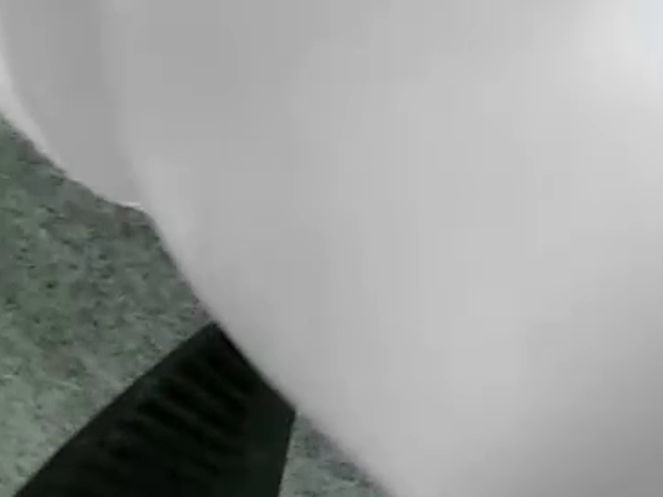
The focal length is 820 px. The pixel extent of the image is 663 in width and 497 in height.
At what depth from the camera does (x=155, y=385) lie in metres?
0.11

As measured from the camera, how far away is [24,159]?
0.495 ft

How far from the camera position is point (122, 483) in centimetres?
9.3

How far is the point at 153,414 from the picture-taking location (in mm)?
104

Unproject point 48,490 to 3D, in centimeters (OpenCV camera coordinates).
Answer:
(-2.9, 2.5, 9.0)

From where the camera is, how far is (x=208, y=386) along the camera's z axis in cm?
11.0

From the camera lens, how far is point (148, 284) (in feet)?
0.54

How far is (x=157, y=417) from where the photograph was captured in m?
0.10

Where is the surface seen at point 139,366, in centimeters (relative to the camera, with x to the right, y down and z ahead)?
(-4.1, 2.5, 18.4)

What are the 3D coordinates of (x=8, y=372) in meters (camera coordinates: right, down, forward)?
(-0.073, 0.028, 0.196)

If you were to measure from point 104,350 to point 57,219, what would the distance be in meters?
0.04

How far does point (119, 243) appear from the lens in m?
0.16

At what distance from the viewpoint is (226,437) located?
10.2cm
